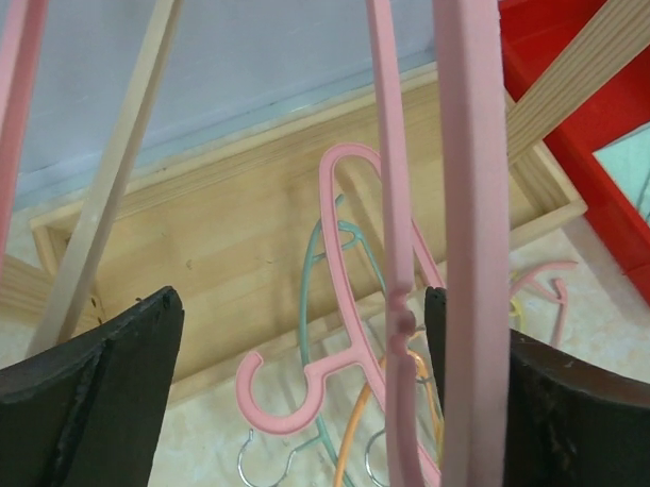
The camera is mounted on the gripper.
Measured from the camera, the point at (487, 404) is 7cm away.
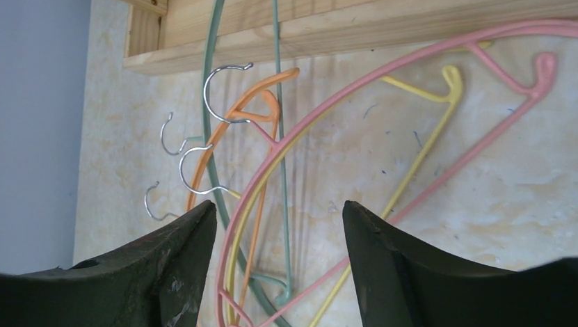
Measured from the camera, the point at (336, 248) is 29cm away.
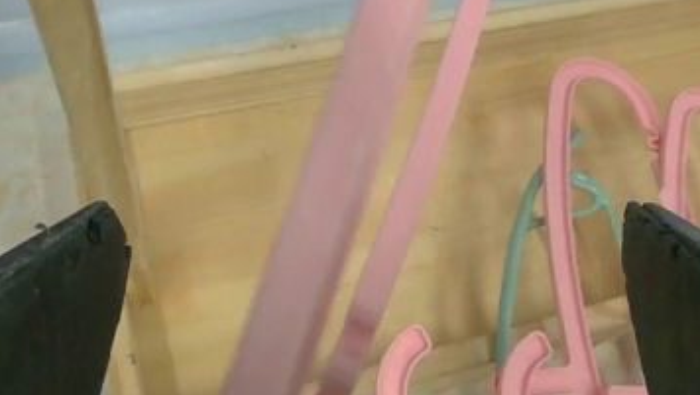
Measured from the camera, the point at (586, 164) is 62cm away.
